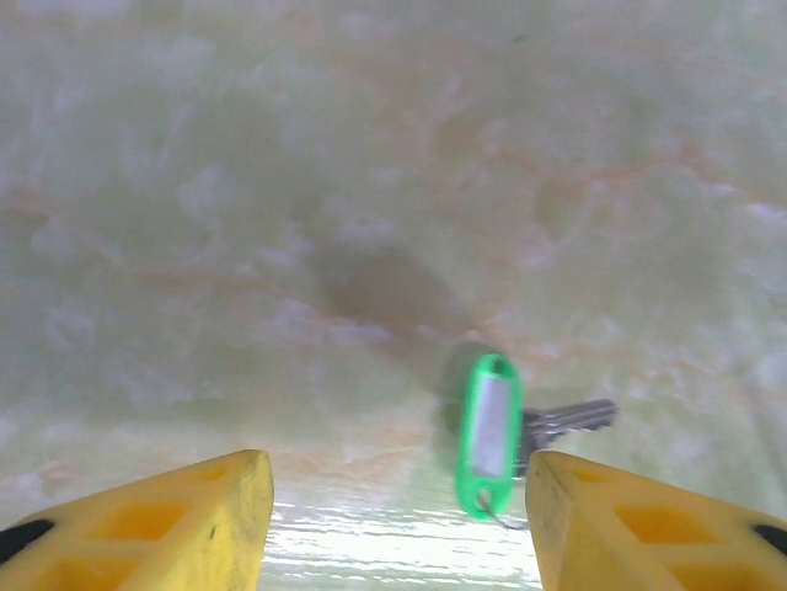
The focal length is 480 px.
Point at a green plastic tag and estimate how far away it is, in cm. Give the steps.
Position in the image: (490, 431)
Edge pixels: (478, 519), (500, 355)
Size in the image = √((500 − 478)² + (519 − 355)²) = 165 px
Actual size ≈ 4.9 cm
Depth = focal length × actual size ÷ size in the image = 480 × 4.9 ÷ 165 = 14.3 cm
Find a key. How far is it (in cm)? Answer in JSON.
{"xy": [542, 425], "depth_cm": 15.8}
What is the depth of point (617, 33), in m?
0.164
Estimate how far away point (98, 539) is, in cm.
6.2
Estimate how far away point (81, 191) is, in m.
0.136
